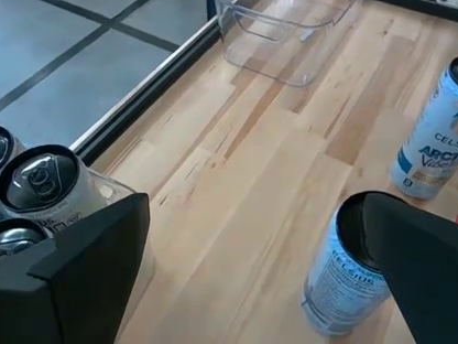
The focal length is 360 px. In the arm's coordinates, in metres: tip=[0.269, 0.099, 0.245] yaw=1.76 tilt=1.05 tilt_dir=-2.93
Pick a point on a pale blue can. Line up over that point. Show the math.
Pale blue can: pixel (453, 122)
Spot straight below the gripper: below the image
Offset right in the image ≈ 0.177 m
Offset up in the image ≈ 0.159 m
Image right, in the arm's axes = (cos(yaw), sin(yaw)) = (cos(1.76), sin(1.76)) = (-0.188, 0.982)
Image up, in the arm's axes = (-sin(yaw), cos(yaw)) = (-0.982, -0.188)
Move = offset right * image right + offset up * image up = 0.177 * (-0.188, 0.982) + 0.159 * (-0.982, -0.188) = (-0.189, 0.144) m
Target = tip + move = (0.269, 0.099) + (-0.189, 0.144) = (0.080, 0.243) m
Distance to move = sqrt((-0.189)^2 + 0.144^2) = 0.238 m
Lined up before the move (within 0.02 m)? 0.238 >= 0.02, so no
